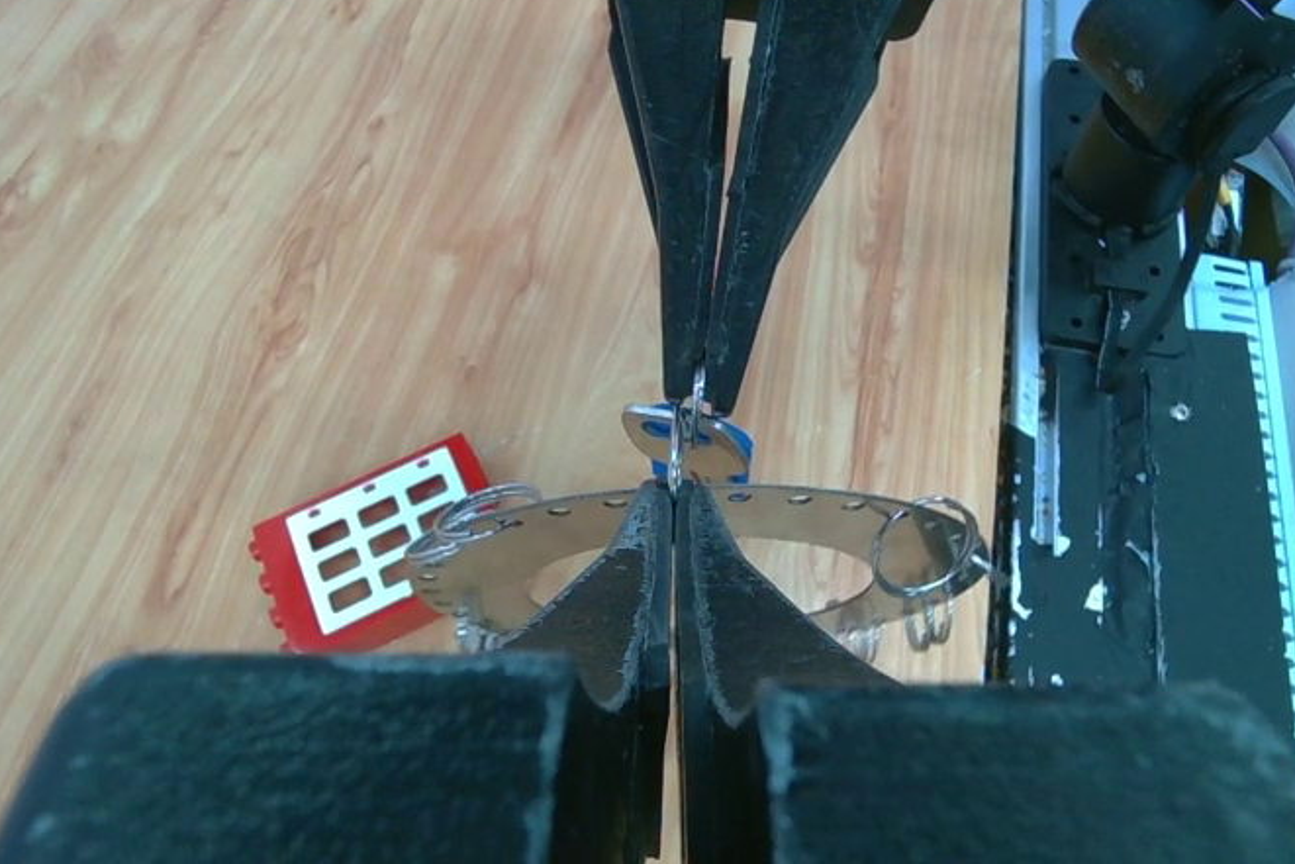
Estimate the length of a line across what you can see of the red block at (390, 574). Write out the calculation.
Physical size ≈ 6.7 cm
Endpoints: (349, 484), (415, 629)
Size in the image = √((415 − 349)² + (629 − 484)²) = 159 px
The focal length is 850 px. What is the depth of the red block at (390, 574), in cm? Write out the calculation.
Distance from the camera = focal length × physical size ÷ size in the image = 850 × 6.7 ÷ 159 = 35.8 cm
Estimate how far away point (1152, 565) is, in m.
0.378
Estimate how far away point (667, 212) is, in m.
0.131
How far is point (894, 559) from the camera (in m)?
0.168
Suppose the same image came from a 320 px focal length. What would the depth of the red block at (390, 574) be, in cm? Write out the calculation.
Distance from the camera = focal length × physical size ÷ size in the image = 320 × 6.7 ÷ 159 = 13.5 cm
